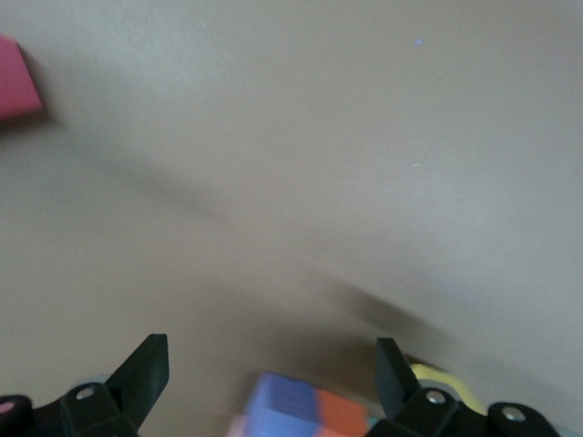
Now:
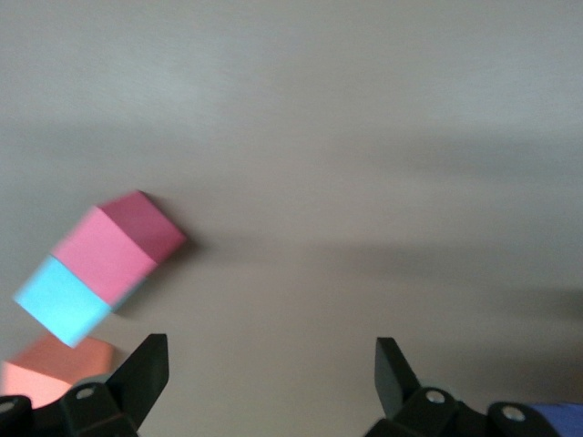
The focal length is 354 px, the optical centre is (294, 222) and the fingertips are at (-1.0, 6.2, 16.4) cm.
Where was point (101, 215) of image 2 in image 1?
out of view
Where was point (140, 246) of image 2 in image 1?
out of view
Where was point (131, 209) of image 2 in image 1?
[2, 54]
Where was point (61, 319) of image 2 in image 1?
out of view
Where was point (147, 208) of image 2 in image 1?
[16, 60]
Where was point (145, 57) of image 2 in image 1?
out of view
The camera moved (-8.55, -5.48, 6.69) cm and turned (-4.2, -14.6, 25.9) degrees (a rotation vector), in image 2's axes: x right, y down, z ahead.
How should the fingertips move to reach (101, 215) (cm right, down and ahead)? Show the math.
In image 1: out of view, so can't triangulate
Depth: about 26.1 cm
Right of the camera = (x - centre x) * depth / focal length = (101 - 294) * 26.1 / 354 = -14.2 cm
Down from the camera = (y - centre y) * depth / focal length = (215 - 222) * 26.1 / 354 = -0.5 cm
Offset = (right, down, depth) - fingertips = (-14.2, -0.5, 26.1) - (-1.0, 6.2, 16.4) = (-13.2, -6.7, 9.7) cm
Is that point where the fingertips would close? no
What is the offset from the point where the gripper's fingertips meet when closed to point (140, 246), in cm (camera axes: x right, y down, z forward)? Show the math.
In image 1: out of view, so can't triangulate
Depth: about 26.7 cm
Right of the camera = (x - centre x) * depth / focal length = (140 - 294) * 26.7 / 354 = -11.6 cm
Down from the camera = (y - centre y) * depth / focal length = (246 - 222) * 26.7 / 354 = 1.8 cm
Offset = (right, down, depth) - fingertips = (-11.6, 1.8, 26.7) - (-1.0, 6.2, 16.4) = (-10.6, -4.4, 10.3) cm
Is that point where the fingertips would close? no
